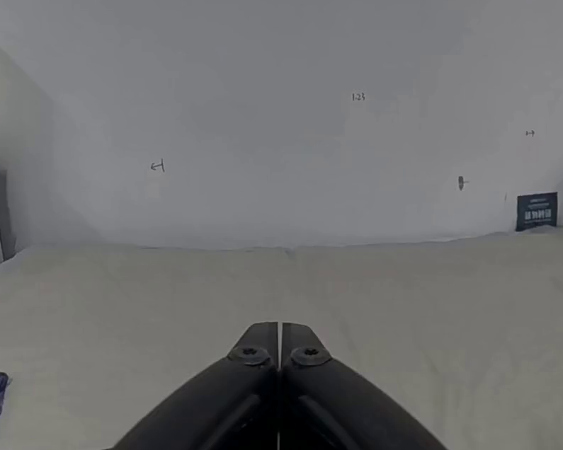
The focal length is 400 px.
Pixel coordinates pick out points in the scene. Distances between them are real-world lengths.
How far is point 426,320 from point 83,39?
4.303ft

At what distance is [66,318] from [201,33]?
912 mm

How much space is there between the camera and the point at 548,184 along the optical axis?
122.9 cm

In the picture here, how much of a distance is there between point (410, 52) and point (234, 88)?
0.572 metres

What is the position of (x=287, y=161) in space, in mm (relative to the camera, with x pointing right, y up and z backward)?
(20, 196, -1237)

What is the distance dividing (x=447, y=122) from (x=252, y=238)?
0.731m

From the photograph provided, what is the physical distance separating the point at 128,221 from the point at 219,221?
1.040 ft

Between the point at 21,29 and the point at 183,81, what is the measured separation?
69.3 centimetres

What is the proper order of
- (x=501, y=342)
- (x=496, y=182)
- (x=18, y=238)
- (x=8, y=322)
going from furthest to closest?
1. (x=18, y=238)
2. (x=496, y=182)
3. (x=8, y=322)
4. (x=501, y=342)

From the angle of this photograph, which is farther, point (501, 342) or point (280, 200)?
point (280, 200)

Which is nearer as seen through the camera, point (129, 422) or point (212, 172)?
point (129, 422)

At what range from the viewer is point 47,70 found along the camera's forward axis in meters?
1.188

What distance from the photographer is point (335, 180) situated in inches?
49.09

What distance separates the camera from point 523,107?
3.838ft

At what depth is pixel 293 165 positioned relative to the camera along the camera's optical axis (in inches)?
48.82

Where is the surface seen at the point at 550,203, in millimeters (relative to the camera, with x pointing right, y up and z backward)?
(962, 38, -1244)

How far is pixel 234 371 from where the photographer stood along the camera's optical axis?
0.091 meters

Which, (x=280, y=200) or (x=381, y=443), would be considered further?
(x=280, y=200)

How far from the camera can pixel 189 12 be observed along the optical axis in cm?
113.0

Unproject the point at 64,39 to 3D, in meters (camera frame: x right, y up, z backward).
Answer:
(-0.761, 0.612, -1.159)

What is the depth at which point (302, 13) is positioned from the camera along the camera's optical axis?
44.18 inches

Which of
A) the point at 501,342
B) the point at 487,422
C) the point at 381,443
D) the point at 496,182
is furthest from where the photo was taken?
the point at 496,182

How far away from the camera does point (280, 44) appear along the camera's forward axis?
45.25 inches
